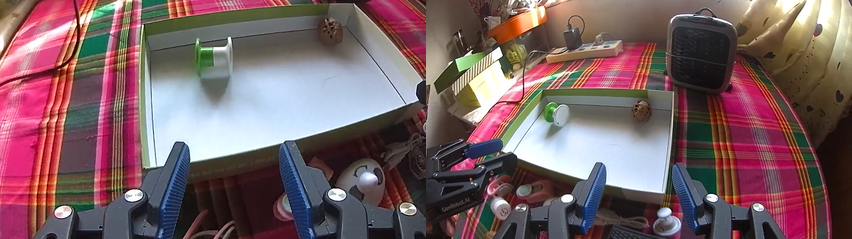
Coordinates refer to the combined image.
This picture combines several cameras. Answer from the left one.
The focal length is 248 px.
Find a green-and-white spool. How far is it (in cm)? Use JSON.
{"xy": [215, 62], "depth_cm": 21.2}
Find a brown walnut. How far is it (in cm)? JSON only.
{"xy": [330, 31], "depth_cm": 24.4}
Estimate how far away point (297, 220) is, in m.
0.078
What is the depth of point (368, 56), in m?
0.253
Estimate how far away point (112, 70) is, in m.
0.228
